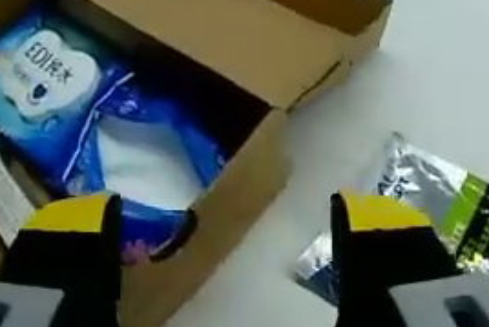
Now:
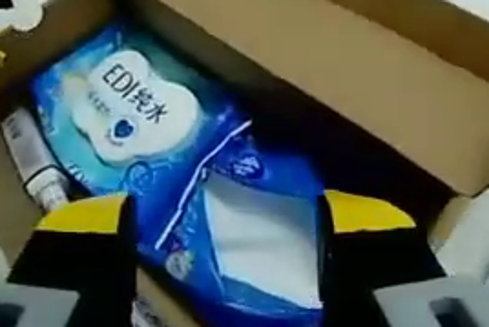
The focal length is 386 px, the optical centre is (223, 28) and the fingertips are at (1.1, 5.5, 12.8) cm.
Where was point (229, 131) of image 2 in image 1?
[116, 81]
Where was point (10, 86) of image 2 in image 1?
out of view
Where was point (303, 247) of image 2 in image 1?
[171, 168]
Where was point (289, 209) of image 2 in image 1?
[160, 138]
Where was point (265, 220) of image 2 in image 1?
[143, 150]
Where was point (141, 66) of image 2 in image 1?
[55, 42]
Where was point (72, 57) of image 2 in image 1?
[1, 41]
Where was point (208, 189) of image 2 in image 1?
[100, 127]
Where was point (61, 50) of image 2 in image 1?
out of view
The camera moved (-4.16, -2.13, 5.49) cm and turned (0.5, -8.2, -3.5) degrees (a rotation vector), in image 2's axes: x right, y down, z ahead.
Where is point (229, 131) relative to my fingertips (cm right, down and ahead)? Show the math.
In image 1: (116, 81)
Lens distortion: too large to triangulate
Depth by eye ≈ 20.6 cm
Right of the camera = (x − centre x) × depth ÷ focal length = (229 − 223) × 20.6 ÷ 386 = 0.3 cm
Down from the camera = (y − centre y) × depth ÷ focal length = (131 − 28) × 20.6 ÷ 386 = 5.5 cm
From the fingertips = (right, down, depth) − fingertips = (0.3, 5.5, 20.6) − (1.1, 5.5, 12.8) = (-0.8, 0.0, 7.8) cm
If I closed now, would that point be between the fingertips? no
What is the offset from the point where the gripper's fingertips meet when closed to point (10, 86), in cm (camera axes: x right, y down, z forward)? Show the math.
In image 1: out of view, so can't triangulate
Depth by eye ≈ 27.8 cm
Right of the camera ≈ -17.5 cm
Down from the camera ≈ 4.8 cm
From the fingertips = (right, down, depth) − fingertips = (-17.5, 4.8, 27.8) − (1.1, 5.5, 12.8) = (-18.6, -0.7, 15.0) cm
If I closed now, would that point be between the fingertips? no
